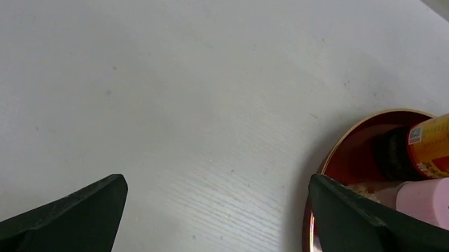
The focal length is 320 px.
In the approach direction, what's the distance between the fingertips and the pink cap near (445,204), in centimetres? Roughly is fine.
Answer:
3 centimetres
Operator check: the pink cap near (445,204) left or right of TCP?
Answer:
right
